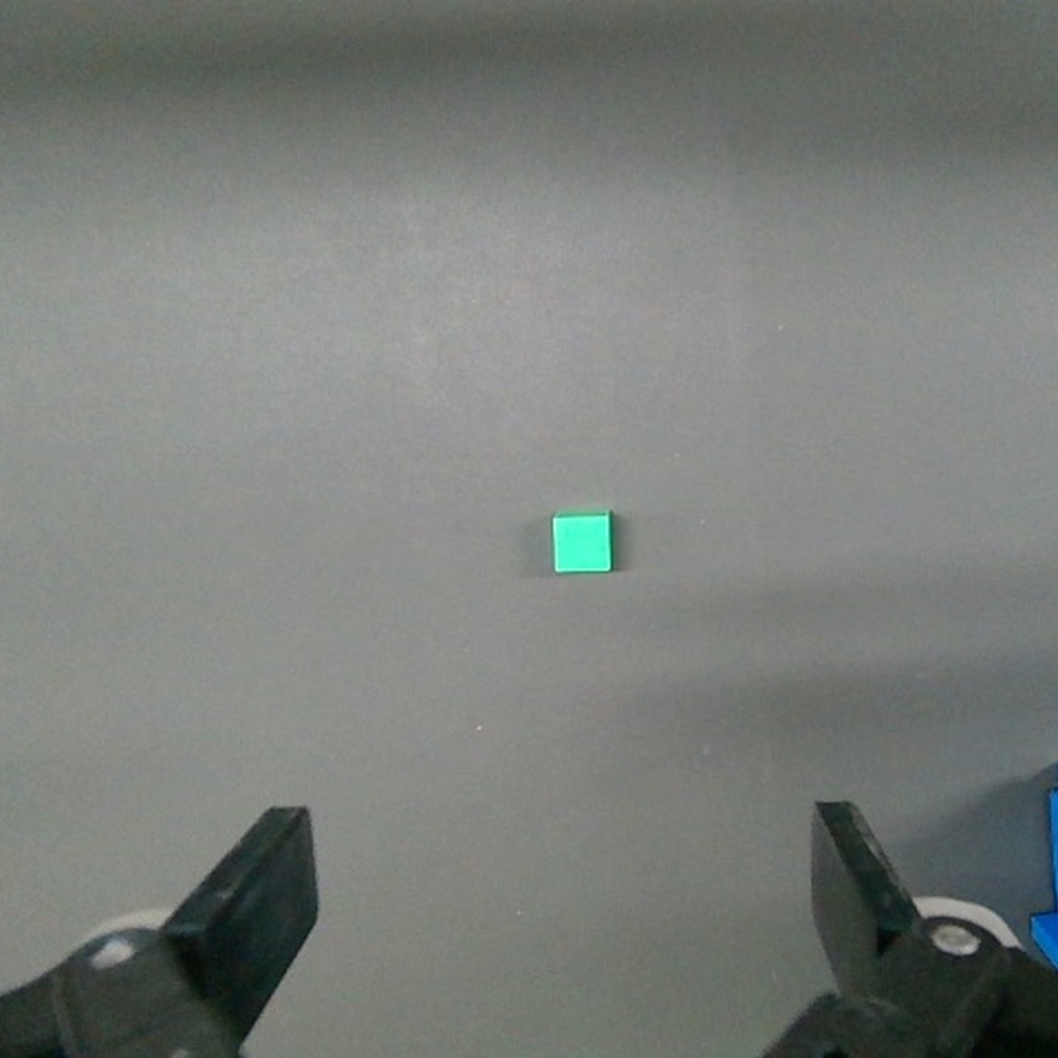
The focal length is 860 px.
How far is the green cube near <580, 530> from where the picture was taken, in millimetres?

Roughly 546 millimetres.

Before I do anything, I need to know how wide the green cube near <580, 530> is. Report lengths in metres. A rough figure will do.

Roughly 0.04 metres.

